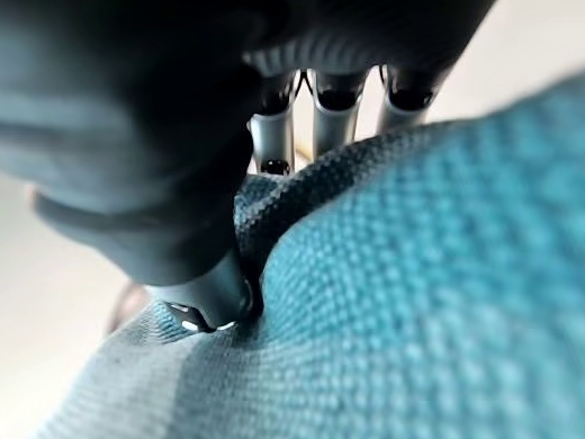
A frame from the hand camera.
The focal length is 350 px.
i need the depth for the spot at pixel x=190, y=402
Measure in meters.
Around 0.074 meters.
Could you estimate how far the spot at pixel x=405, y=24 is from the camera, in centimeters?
Depth: 7.3 centimeters.
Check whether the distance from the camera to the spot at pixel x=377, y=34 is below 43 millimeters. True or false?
false
